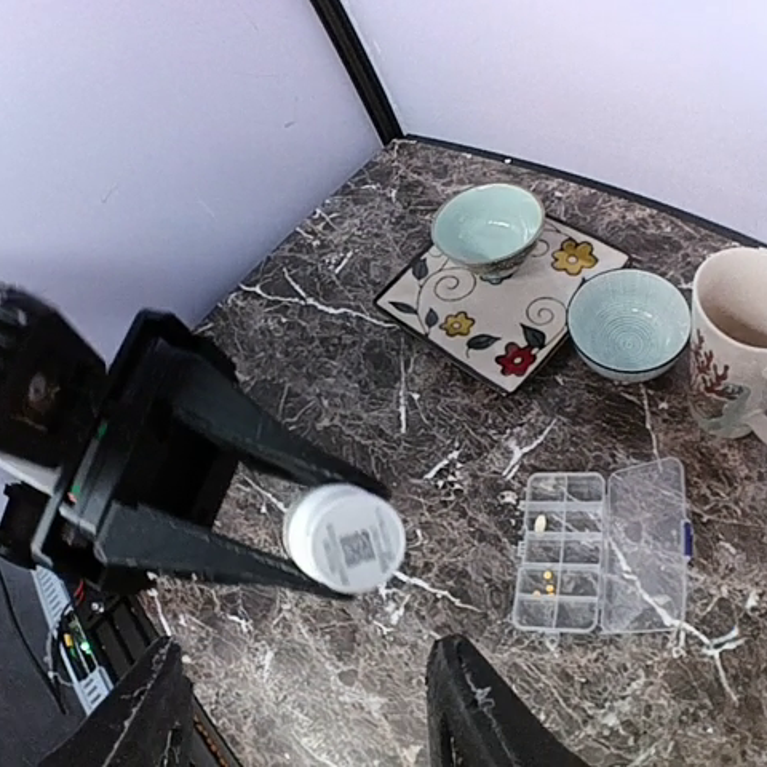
**Question:** If depth is the z coordinate along the optical axis, pointing away from the lens, is the depth of the white cap seen at (342, 531) lower than that of the mug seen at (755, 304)?
**Answer:** Yes

**Question:** To give the mug more sideways clearance from the white cap seen at (342, 531), which way should the mug be slid in the image, left or right?
**Answer:** Right

**Question:** If a bug swapped left and right in a detector, which object would it wrongly call the right one, the mug or the white cap seen at (342, 531)?
**Answer:** The white cap

**Question:** Viewed upside down, would the mug look higher in the photo than the white cap seen at (342, 531)?
**Answer:** No

**Question:** Relative to the white cap seen at (342, 531), does the mug belong to the foreground or the background of the shot?
**Answer:** The background

